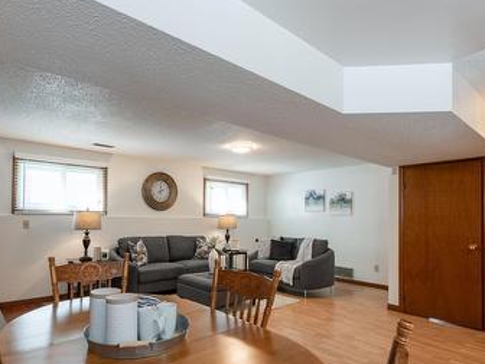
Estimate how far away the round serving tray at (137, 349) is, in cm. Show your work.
Endpoints: (87, 344), (188, 330)
True size ≈ 34.5 cm
Size in pixels = √((188 − 87)² + (344 − 330)²) = 102 px
Focal length ≈ 320 px
Distance = focal length × true size / size in pixels = 320 × 34.5 / 102 = 108.2 cm
